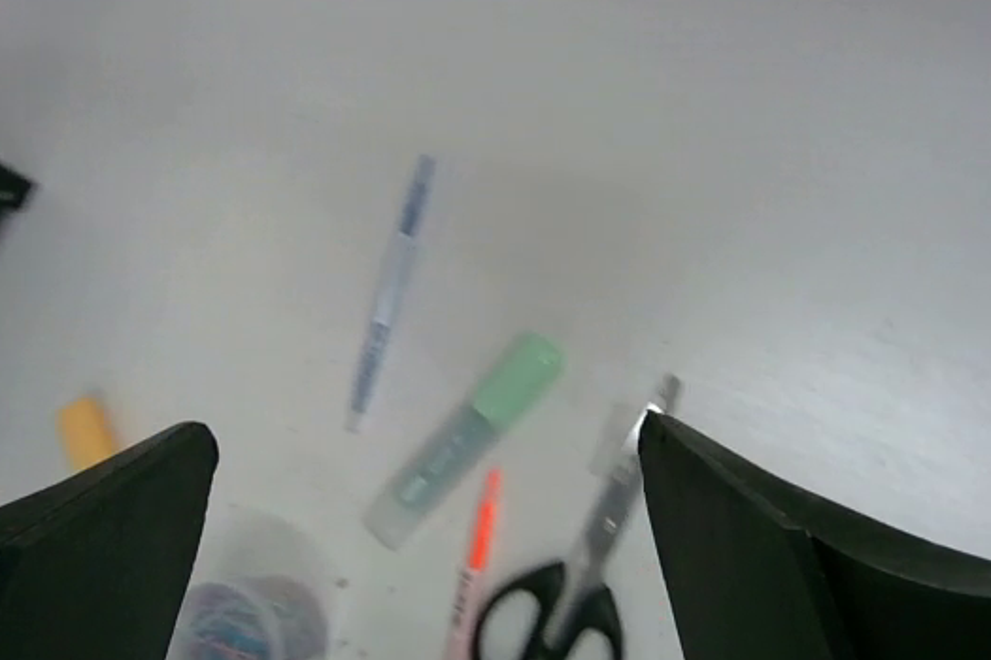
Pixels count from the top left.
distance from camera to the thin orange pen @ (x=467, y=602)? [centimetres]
32.9 cm.
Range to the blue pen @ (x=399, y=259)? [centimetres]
38.4 cm.
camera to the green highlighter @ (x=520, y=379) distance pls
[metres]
0.339 m.
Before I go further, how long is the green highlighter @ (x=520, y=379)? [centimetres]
12.1 cm.
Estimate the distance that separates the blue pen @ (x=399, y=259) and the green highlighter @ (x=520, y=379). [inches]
3.7 in.
